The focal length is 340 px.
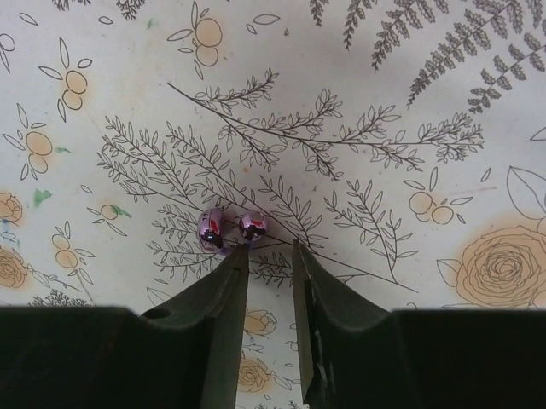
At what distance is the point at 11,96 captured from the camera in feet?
0.474

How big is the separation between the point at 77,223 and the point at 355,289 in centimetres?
13.9

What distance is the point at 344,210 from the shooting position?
141 mm

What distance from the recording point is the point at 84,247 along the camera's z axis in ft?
0.558

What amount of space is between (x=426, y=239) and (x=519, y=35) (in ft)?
0.258

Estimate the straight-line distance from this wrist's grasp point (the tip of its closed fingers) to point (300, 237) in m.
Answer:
0.015

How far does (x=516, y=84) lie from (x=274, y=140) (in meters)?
0.087

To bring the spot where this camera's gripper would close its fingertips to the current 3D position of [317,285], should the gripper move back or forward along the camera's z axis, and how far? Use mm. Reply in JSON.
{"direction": "back", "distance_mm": 54}

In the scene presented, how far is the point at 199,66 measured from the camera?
0.128m

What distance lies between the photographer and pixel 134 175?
0.150m

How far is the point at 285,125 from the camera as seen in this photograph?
132mm

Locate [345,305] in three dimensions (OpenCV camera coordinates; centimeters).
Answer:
(1.7, 2.3, 8.0)

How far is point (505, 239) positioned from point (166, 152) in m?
0.146

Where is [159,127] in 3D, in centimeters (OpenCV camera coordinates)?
(-4.7, -3.4, 14.0)

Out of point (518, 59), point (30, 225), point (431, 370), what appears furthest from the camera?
point (30, 225)

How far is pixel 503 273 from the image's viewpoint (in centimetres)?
14.1

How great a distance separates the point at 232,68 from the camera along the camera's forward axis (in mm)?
127

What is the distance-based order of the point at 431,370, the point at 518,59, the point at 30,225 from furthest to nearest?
the point at 30,225
the point at 518,59
the point at 431,370

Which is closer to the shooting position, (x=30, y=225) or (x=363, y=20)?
(x=363, y=20)

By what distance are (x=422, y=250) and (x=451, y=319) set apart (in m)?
0.119

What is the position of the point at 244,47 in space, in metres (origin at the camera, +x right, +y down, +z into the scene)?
(-0.011, -0.059, 0.123)

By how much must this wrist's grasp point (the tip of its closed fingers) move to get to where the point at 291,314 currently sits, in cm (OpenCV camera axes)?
(1.0, 3.4, 1.7)

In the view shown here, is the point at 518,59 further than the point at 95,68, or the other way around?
the point at 95,68

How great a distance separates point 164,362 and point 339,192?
10.6 centimetres

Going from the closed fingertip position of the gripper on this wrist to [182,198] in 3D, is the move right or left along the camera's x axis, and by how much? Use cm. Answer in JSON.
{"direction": "left", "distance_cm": 3.9}

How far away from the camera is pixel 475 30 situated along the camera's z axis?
11.0cm

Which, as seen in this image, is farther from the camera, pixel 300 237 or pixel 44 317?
pixel 300 237
